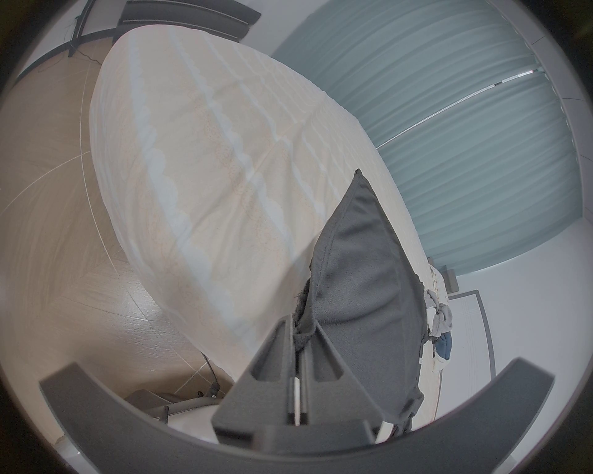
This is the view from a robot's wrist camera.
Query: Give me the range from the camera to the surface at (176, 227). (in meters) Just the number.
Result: 0.090
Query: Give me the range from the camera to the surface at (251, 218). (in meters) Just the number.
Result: 0.125
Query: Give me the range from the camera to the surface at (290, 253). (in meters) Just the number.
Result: 0.140
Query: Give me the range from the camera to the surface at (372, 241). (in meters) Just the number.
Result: 0.262
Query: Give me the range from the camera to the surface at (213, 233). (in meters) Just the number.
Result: 0.103
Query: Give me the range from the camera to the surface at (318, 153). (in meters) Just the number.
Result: 0.258
